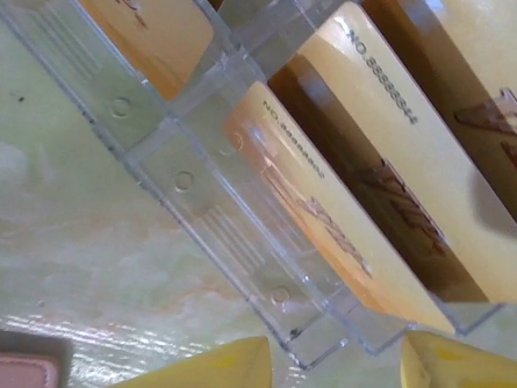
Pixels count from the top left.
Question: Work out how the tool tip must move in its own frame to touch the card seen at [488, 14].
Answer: Right 31 millimetres, up 64 millimetres, forward 27 millimetres.

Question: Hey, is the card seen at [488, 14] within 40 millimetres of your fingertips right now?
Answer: Nope.

